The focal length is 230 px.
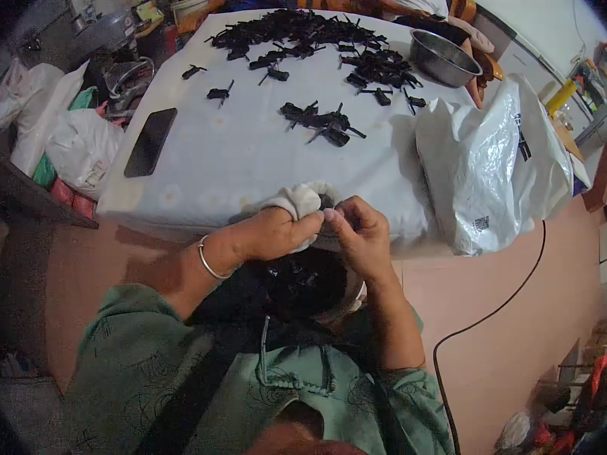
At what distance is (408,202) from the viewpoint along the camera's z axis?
1.155 ft

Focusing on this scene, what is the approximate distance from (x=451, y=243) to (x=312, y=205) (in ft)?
0.83

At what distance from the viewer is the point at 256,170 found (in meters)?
0.36

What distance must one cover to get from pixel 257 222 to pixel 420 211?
0.26m

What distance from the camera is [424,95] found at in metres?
0.44

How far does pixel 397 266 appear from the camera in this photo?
844 mm

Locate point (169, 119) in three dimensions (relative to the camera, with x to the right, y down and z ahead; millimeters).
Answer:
(-281, -225, 390)

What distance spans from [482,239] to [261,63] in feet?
1.94

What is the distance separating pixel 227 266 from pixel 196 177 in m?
0.18

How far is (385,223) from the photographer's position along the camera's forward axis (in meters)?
0.27

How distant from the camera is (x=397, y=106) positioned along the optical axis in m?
0.43

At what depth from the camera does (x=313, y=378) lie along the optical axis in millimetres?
233

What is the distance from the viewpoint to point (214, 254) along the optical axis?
25.0cm

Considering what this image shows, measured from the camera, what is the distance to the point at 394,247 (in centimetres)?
39.0

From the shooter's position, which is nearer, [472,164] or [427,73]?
[472,164]

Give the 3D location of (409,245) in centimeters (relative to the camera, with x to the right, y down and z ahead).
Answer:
(18.9, 3.2, 38.5)

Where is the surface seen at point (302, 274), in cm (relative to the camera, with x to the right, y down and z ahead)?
(-0.4, 14.1, 68.3)

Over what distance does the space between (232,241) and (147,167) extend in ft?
0.87

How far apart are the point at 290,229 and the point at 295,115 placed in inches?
10.14
